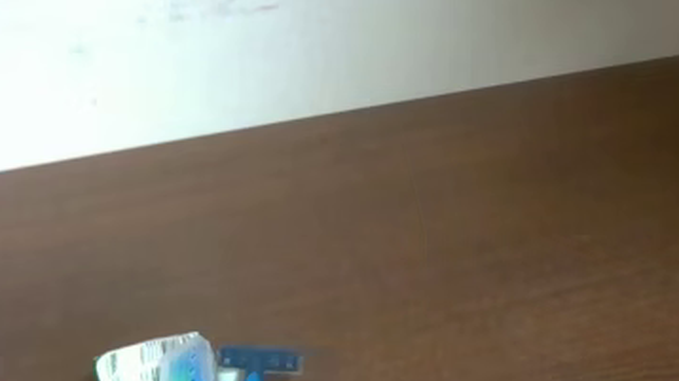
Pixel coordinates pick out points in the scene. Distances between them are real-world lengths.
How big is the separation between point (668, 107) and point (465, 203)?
26.6cm

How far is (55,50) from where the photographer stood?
559 millimetres

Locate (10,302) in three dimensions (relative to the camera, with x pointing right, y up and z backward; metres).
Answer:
(-0.216, -0.074, -0.423)

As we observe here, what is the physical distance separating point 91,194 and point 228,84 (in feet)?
0.524

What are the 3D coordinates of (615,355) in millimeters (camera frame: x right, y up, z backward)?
(149, -89, -316)

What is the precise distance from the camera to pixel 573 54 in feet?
2.172

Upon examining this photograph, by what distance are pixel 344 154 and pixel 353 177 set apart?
0.142ft

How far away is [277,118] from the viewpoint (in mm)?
631

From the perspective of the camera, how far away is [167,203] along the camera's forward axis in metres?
0.517

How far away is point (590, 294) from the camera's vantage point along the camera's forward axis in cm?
36.0

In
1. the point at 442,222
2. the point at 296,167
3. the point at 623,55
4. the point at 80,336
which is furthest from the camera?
the point at 623,55

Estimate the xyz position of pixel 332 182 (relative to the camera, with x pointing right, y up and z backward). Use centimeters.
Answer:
(-0.4, 0.6, -51.5)

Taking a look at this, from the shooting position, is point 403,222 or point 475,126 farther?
point 475,126

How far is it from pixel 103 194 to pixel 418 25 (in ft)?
1.090

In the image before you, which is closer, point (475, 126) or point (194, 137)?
point (475, 126)

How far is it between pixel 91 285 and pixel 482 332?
0.263 metres

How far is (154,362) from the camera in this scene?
12.24 inches

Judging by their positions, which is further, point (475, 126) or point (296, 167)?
point (475, 126)

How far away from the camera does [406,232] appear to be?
44.2 cm

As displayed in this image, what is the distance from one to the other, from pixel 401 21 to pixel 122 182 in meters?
0.301

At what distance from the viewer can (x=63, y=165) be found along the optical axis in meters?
0.600

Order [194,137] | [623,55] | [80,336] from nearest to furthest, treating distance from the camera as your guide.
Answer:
[80,336] < [194,137] < [623,55]

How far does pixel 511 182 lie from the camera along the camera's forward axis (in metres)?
0.484
